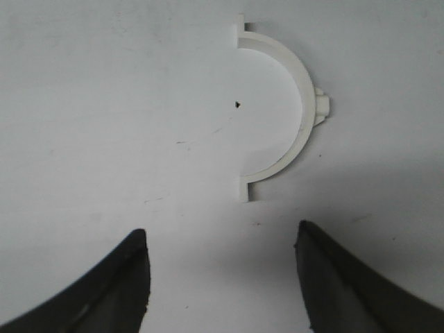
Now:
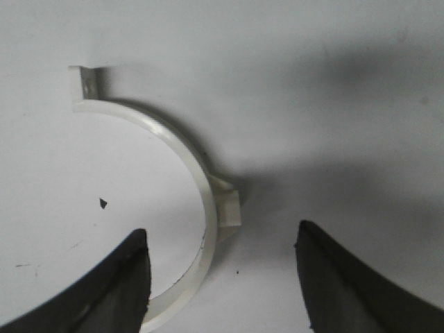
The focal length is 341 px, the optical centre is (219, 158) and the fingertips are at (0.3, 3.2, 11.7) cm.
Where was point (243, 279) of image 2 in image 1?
[324, 160]
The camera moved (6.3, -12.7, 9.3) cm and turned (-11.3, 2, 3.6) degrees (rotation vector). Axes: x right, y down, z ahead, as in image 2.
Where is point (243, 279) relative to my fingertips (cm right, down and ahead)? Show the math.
Same point in image 1: (324, 160)
Lens distortion: small
Without the rotation = (324, 160) rotated by (11.3, -2, -3.6) degrees = (311, 86)
Disparity in y = 86 - 279 = -193 px
Pixels from centre = 86 - 158 = -72 px
Depth = (focal length * move down - pixels from centre * move ahead) / disparity = (341 * (-12.7) - (-72) * 9.3) / (-193) = (-4330.7 - (-669.6)) / (-193) = -3661.1 / (-193) = 19.0 cm
Right of the camera = (x - centre x) * depth / focal length = (243 - 219) * 19.0 / 341 = 1.3 cm
Down from the camera = (y - centre y) * depth / focal length = (279 - 158) * 19.0 / 341 = 6.7 cm
From the fingertips = (right, down, depth) - fingertips = (1.3, 6.7, 19.0) - (0.3, 3.2, 11.7) = (1.0, 3.5, 7.3) cm
Between the fingers? no
